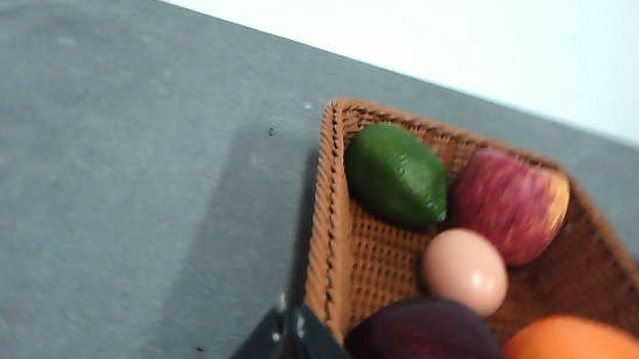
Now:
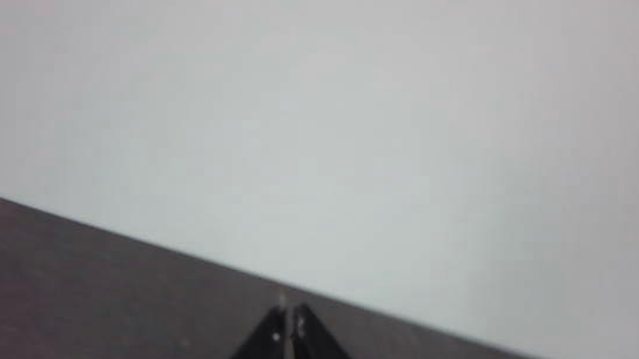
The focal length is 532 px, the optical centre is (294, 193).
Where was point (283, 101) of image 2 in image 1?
out of view
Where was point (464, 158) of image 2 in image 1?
out of view
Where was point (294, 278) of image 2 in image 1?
[412, 67]
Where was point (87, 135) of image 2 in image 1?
out of view
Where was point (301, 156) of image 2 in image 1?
out of view
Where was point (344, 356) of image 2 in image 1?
on the gripper
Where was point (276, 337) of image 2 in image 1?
on the gripper
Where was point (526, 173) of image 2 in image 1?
out of view
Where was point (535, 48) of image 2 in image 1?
out of view
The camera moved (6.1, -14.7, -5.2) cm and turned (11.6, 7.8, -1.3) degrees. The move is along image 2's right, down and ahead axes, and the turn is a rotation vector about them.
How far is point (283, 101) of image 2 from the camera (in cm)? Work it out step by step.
Match in image 1: out of view, so can't triangulate
Depth by eye ≈ 71.8 cm
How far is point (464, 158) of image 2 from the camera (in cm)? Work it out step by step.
Match in image 1: out of view, so can't triangulate
Depth by eye ≈ 75.6 cm
